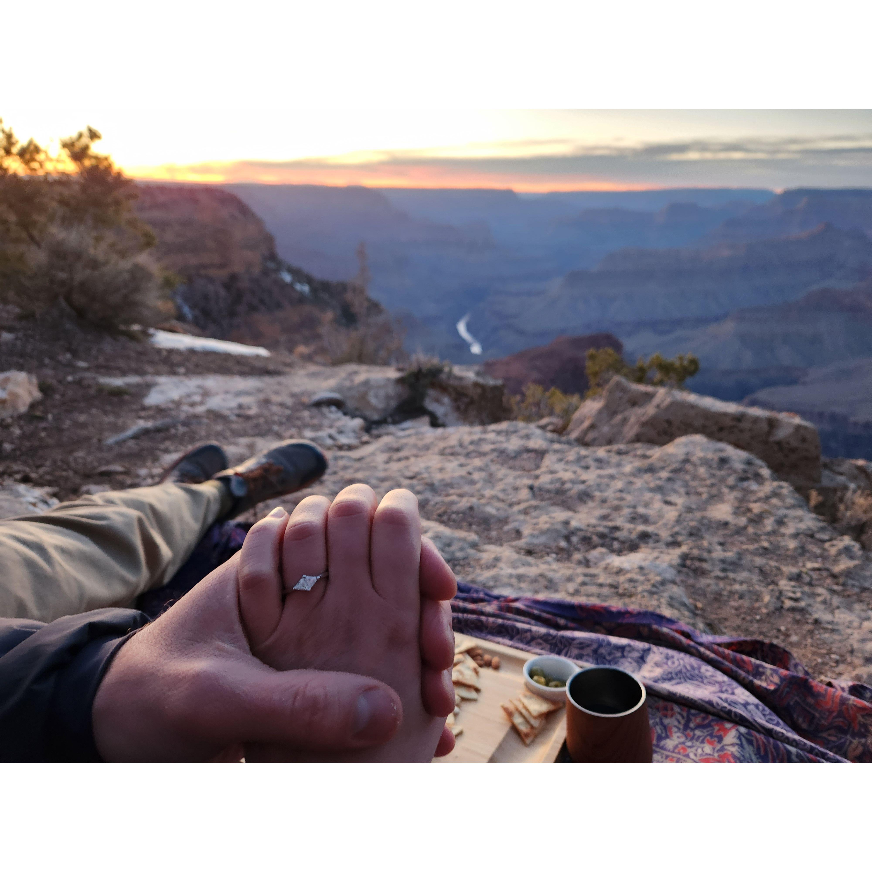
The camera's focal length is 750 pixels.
Input: 39 centimeters: is the copper cup farther than that from the camera? True or false?
Output: true
Input: what depth is the hiking boot located at (273, 474) at
Report lengths in cm. Answer in a sentence.
Output: The camera sees the hiking boot located at (273, 474) at a depth of 154.8 centimeters.
Input: Find the depth of the small white bowl. Report lengths in cm. Answer in a sentence.
Output: Relative to the camera, the small white bowl sits at a depth of 89.4 centimeters.
Input: closer one? the spot at (575, 546) / the spot at (427, 658)
Answer in a sentence.
Output: Looking at the spot at (575, 546) and the spot at (427, 658), the camera sits closer to the spot at (427, 658).
